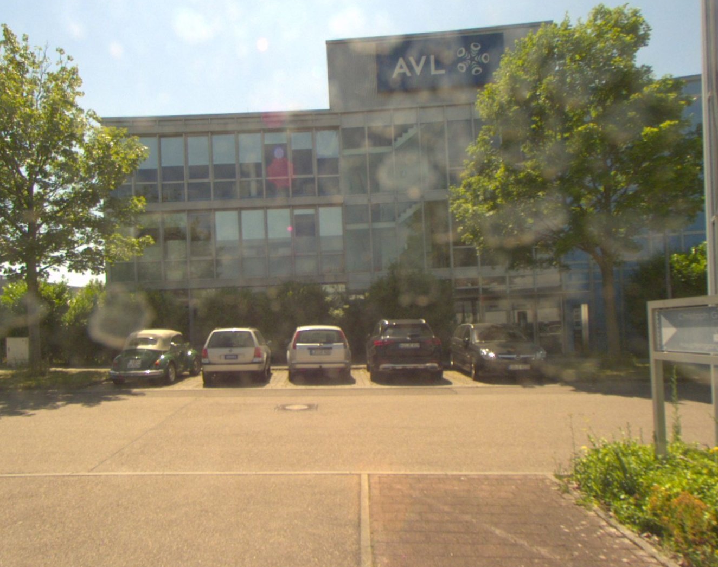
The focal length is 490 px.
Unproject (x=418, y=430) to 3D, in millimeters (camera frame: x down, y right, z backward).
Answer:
(2360, 904, -7882)

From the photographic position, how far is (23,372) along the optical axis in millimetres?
13220

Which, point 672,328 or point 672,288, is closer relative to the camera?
point 672,328

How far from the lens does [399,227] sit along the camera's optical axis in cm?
2403

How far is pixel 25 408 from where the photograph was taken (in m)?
9.51

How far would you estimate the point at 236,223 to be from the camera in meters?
22.8

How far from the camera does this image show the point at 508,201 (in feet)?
52.9

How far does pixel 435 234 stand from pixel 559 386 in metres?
14.9

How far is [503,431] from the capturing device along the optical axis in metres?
7.91

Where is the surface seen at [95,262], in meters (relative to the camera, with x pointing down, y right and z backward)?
(-0.67, -8.24, -14.63)

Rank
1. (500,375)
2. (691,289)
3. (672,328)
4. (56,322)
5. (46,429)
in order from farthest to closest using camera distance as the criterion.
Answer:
(691,289) > (56,322) > (500,375) > (46,429) > (672,328)

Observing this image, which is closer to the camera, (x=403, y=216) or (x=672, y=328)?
(x=672, y=328)

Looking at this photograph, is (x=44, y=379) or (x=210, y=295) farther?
(x=210, y=295)

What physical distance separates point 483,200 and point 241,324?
9.70 m

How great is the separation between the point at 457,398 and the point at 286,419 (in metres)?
4.20

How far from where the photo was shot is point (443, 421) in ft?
28.3

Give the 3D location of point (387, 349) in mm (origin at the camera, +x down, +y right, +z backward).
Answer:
(1666, 638, -12430)

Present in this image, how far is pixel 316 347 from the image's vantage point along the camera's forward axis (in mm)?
12790

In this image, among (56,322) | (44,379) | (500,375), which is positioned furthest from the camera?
(56,322)

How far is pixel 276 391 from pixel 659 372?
9.26 metres

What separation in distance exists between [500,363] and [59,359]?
1706 centimetres

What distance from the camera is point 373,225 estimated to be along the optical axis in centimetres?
2338

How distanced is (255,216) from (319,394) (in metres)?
13.4
